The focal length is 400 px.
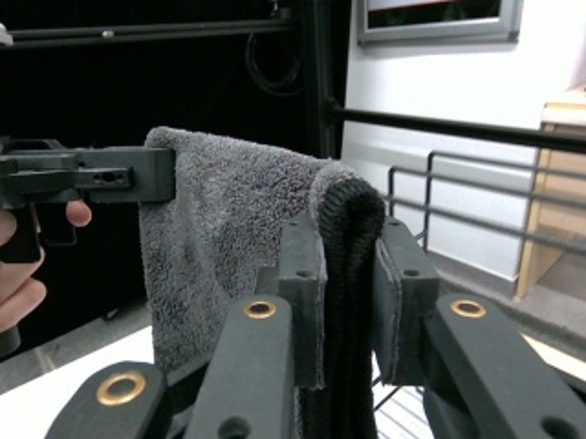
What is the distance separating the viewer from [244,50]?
4.674ft

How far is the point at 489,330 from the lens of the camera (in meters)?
0.062

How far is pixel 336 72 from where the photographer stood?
1.511m

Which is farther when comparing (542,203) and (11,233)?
(542,203)

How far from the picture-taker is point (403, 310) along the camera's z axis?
7.6 cm

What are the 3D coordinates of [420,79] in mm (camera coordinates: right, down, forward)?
(469, -515, 1443)

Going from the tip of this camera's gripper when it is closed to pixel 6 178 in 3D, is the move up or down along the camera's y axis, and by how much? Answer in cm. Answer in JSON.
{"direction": "up", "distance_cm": 2.3}

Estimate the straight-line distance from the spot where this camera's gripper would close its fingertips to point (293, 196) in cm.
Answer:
1.8

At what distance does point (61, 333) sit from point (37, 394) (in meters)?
1.081

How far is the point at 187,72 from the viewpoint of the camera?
1.330m

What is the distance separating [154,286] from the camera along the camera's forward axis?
191 mm

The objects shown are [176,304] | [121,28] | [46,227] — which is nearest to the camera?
[176,304]

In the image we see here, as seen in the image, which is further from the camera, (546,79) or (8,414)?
(546,79)

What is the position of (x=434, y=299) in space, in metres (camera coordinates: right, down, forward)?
(0.027, 0.015, 0.075)

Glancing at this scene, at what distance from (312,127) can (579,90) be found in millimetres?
919

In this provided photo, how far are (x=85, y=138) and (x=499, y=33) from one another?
4.238 ft

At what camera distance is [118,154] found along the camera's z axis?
0.590 feet

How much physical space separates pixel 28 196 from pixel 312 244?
0.477 feet

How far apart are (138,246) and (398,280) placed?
1516mm

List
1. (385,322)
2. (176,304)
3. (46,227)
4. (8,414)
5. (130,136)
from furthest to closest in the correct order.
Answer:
(130,136), (8,414), (46,227), (176,304), (385,322)

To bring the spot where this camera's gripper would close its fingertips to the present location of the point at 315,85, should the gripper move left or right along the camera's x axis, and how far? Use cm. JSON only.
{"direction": "right", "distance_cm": 7.3}

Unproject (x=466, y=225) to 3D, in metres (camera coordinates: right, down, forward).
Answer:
(0.682, 0.025, 1.541)

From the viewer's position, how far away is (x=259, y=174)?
136 mm

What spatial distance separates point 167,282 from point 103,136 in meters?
1.201

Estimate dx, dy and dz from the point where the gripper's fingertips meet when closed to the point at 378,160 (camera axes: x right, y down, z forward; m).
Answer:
(0.360, -0.266, 1.613)

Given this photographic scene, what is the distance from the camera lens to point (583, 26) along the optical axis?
1248mm

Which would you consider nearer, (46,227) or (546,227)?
(46,227)
